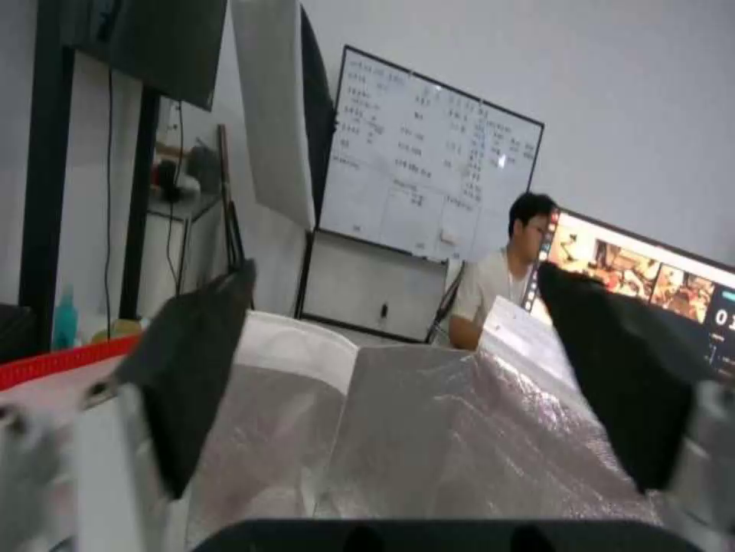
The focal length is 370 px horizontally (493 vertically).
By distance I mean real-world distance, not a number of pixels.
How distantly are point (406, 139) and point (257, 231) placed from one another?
1205mm

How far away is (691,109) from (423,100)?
6.929 feet

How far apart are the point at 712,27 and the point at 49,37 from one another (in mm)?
3935

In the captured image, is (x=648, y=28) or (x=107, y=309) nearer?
(x=107, y=309)

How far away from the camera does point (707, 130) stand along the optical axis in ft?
9.619

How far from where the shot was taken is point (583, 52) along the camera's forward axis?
2.706 metres

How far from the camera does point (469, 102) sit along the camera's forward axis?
2.760 metres

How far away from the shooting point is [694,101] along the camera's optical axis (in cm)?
286.8

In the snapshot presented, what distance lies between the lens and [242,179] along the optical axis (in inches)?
104.64

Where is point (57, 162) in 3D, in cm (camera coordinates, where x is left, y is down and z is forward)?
(54.6, -14.6, 65.5)

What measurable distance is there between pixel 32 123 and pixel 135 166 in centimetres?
59.8

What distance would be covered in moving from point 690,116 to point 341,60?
2717mm

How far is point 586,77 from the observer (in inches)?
107.75

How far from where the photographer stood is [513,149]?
2.867m

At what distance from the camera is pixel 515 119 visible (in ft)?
9.251

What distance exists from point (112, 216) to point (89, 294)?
18.8 centimetres

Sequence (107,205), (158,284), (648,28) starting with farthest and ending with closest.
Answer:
(648,28)
(158,284)
(107,205)

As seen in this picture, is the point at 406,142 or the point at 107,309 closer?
the point at 107,309

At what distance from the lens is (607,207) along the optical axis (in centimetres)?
293.9

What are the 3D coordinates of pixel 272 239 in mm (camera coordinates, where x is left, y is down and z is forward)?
(707, -192, 2781)

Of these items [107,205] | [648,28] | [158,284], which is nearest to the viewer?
[107,205]

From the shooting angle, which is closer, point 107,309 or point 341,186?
point 107,309

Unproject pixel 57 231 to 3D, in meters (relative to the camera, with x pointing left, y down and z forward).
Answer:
(0.576, -0.059, 0.690)
